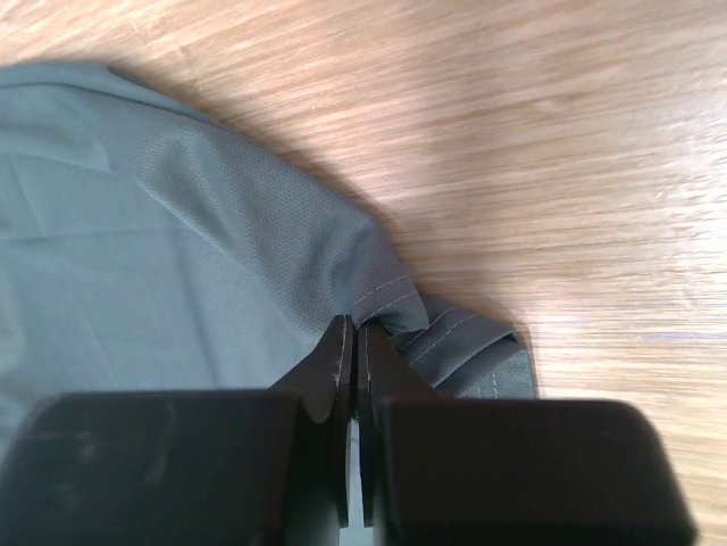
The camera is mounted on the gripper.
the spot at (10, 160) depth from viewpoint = 221 millimeters
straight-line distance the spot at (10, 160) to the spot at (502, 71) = 236 millimeters
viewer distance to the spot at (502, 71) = 127 millimeters
